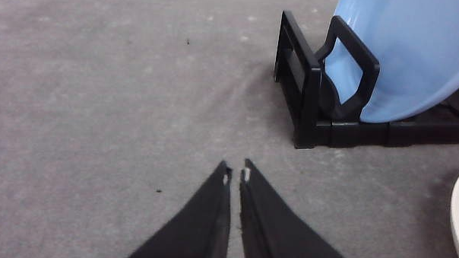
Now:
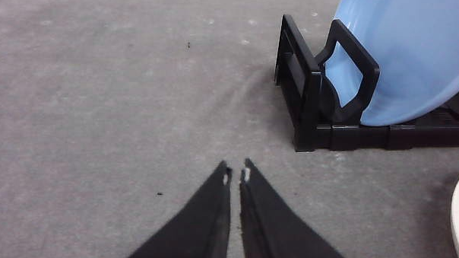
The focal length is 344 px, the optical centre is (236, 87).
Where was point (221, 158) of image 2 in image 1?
[221, 156]
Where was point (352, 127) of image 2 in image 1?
[352, 124]
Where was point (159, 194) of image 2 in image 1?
[159, 191]
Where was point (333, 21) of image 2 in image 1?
[333, 17]
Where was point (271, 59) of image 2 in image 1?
[271, 56]
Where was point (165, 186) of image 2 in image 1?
[164, 183]
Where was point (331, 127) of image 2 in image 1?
[331, 124]
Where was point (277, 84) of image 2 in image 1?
[277, 80]
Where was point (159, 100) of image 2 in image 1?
[158, 96]
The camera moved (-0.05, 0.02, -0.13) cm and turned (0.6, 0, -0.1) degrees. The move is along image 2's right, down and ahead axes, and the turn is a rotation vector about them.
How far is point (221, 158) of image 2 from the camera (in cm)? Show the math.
Same point in image 1: (221, 156)
Lens distortion: small
Without the rotation = (221, 156) rotated by (-0.6, 0, 0.1) degrees = (221, 160)
Disparity in y = 160 - 158 = 2 px, too small to triangulate
Estimated depth ≈ 29.0 cm
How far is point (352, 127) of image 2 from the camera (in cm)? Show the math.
Same point in image 1: (352, 124)
Lens distortion: small
Without the rotation = (352, 124) rotated by (-0.6, 0, 0.1) degrees = (352, 128)
Disparity in y = 128 - 127 = 1 px, too small to triangulate
Estimated depth ≈ 29.7 cm
